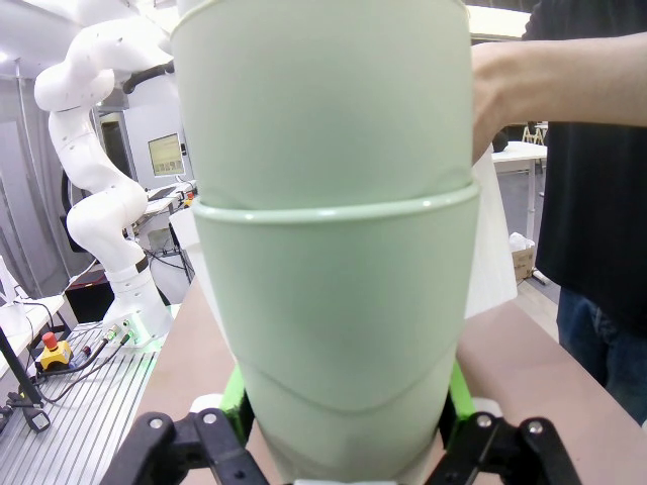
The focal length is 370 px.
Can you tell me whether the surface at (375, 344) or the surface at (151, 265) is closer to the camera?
The surface at (375, 344).
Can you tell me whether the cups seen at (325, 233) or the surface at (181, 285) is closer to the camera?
The cups seen at (325, 233).
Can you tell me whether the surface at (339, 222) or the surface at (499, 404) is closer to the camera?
The surface at (339, 222).
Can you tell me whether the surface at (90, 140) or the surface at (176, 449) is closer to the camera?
The surface at (176, 449).
